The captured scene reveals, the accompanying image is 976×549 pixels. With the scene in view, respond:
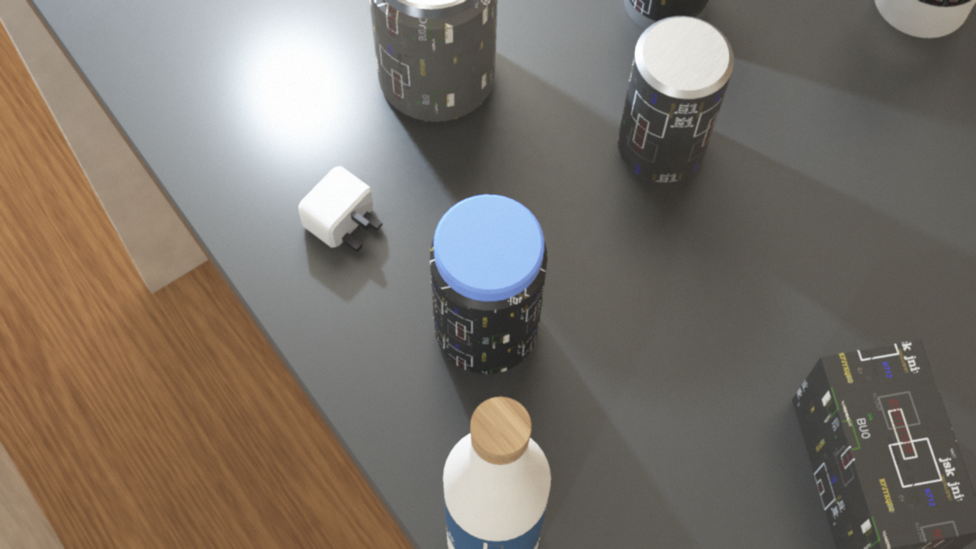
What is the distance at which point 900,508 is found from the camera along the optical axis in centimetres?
77.5

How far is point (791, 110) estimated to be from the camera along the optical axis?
989 mm

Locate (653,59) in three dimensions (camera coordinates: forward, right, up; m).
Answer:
(0.861, 0.110, 0.143)

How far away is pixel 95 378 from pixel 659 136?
119.7cm

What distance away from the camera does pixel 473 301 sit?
78.8 cm

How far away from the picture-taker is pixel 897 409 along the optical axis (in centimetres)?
80.2

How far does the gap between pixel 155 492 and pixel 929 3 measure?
1.237 meters

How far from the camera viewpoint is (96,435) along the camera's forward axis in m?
1.819

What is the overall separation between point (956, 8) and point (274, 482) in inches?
45.22

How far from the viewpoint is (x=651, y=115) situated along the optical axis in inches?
34.79

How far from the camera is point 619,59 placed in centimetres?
100.7

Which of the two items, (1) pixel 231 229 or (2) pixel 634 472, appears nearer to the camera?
(2) pixel 634 472

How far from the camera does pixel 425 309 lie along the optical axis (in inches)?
36.05

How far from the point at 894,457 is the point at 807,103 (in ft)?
1.037

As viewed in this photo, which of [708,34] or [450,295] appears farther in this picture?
[708,34]

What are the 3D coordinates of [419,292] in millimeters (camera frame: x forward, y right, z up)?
(921, -49, -13)

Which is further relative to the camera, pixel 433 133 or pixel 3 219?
pixel 3 219

